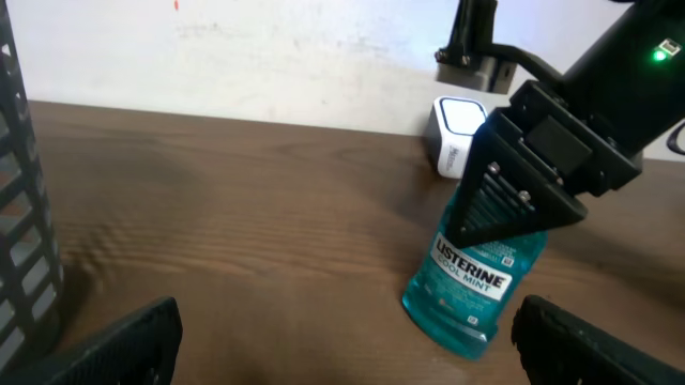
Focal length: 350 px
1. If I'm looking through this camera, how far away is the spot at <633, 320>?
0.337 m.
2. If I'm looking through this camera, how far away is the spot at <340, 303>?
0.307 m.
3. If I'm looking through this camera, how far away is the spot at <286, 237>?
0.366 m.
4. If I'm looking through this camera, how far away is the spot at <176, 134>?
0.519 m.
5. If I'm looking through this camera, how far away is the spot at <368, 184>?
0.477 m.
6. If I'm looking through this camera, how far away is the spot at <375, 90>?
0.584 m.
